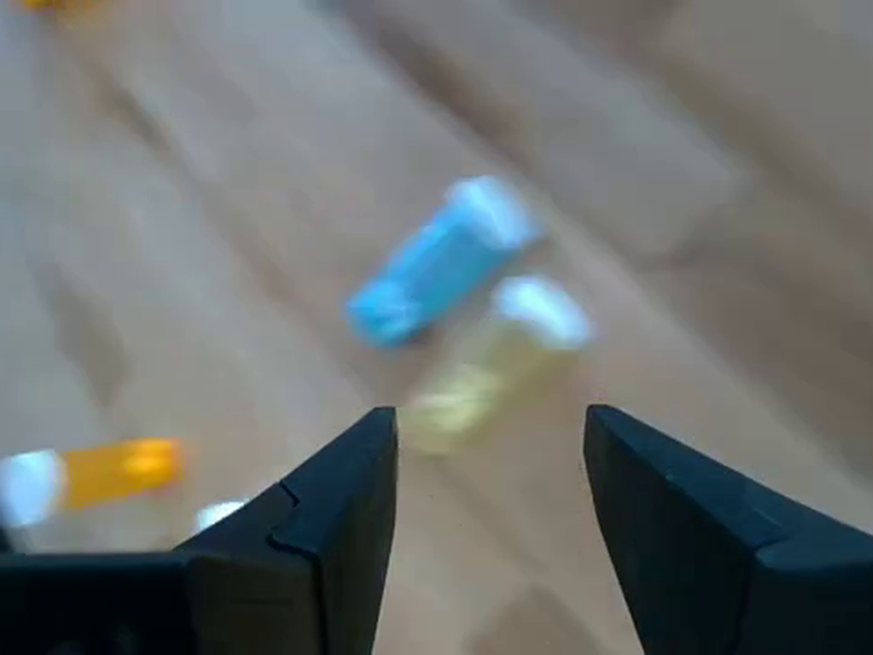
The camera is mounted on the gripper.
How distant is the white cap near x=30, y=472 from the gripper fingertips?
approx. 196 millimetres

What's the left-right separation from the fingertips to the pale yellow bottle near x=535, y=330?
right: 17 millimetres

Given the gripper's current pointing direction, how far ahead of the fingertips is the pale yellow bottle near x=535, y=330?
approx. 73 millimetres

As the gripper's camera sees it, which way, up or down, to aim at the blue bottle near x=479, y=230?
up

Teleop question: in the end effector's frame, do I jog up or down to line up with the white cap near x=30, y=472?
down

